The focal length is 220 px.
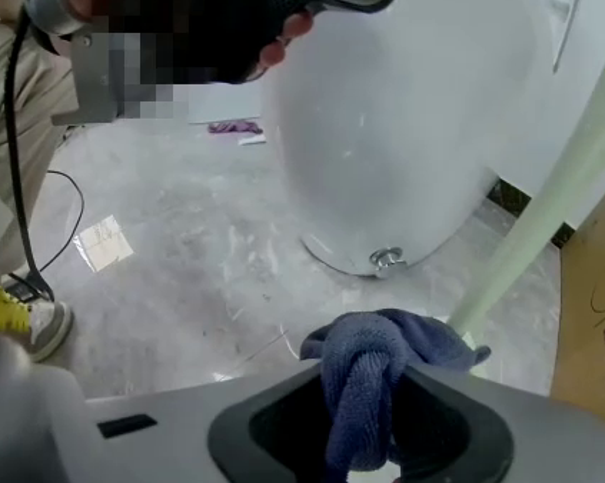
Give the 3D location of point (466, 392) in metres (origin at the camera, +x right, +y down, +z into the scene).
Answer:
(0.053, 0.053, 0.050)

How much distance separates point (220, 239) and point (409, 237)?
33.3 cm

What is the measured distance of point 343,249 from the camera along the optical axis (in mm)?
318

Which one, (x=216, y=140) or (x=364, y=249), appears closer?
(x=364, y=249)

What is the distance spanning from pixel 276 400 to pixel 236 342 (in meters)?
0.24

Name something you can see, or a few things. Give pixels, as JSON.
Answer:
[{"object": "handle", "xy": [578, 156]}, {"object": "bunched dark blue cloth", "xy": [364, 372]}]

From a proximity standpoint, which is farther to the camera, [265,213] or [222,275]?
[265,213]

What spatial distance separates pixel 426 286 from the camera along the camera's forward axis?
0.33 m

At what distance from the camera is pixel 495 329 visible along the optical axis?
258 mm

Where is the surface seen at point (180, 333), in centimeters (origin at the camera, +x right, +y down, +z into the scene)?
(-17.3, 12.2, 28.3)

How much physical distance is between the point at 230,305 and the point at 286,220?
0.680ft

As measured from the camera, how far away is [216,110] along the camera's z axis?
994mm

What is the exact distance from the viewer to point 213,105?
974 mm

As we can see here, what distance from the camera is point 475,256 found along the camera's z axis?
0.39 metres

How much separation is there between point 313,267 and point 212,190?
13.69 inches

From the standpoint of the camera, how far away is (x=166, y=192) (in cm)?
54.1

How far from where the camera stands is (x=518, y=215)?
1.731 feet

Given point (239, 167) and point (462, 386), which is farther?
point (239, 167)
